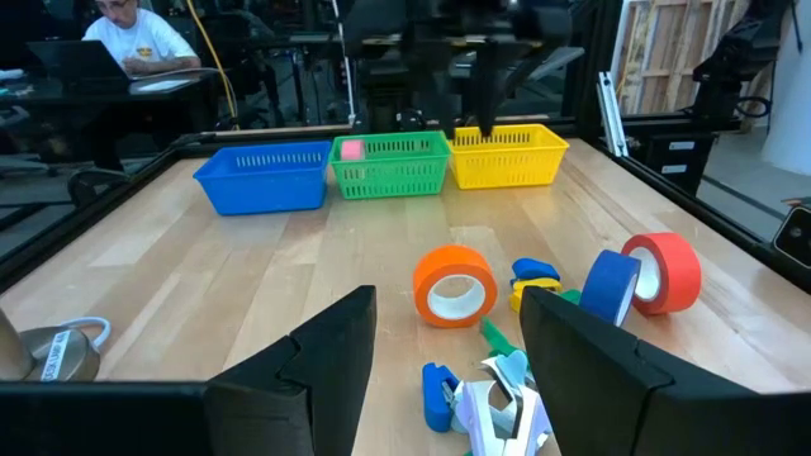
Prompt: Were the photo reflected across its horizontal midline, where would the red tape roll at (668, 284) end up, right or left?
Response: Right.

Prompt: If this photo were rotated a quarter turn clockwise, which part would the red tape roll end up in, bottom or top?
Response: Bottom.

